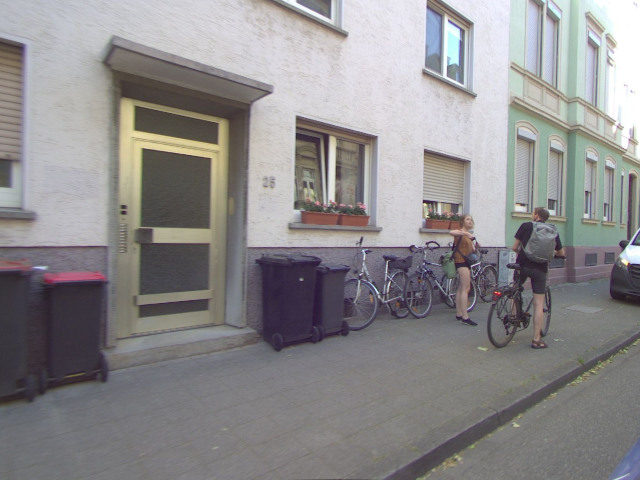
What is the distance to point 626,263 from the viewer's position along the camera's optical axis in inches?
328

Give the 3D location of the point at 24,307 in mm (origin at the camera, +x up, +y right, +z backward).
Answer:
(-566, -2584, -3609)

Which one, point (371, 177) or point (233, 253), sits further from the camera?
point (371, 177)

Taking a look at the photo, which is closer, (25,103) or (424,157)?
(25,103)

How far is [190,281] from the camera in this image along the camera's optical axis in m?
4.74

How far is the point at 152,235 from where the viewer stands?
453 centimetres

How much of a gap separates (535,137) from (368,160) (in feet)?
19.1

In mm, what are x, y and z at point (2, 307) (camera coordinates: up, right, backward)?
(-472, -2303, -3004)

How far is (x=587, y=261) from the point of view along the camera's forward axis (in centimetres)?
1153

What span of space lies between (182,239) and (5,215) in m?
1.63

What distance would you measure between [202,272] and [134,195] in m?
1.14

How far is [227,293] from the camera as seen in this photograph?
5.01m

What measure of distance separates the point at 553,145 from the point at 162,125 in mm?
10226

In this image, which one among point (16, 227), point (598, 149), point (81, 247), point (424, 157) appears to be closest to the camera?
point (16, 227)

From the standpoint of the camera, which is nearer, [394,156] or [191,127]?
[191,127]

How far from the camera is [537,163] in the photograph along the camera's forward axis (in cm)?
994

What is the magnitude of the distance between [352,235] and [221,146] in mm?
2271

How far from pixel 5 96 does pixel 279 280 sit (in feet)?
9.90

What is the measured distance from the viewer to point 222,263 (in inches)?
197

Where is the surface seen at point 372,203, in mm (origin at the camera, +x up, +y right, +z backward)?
(580, 865, -6458)

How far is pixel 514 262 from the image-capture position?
198 inches

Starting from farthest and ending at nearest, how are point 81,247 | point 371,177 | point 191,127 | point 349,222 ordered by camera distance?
point 371,177 → point 349,222 → point 191,127 → point 81,247

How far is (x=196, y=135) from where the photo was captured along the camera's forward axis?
4.77 m
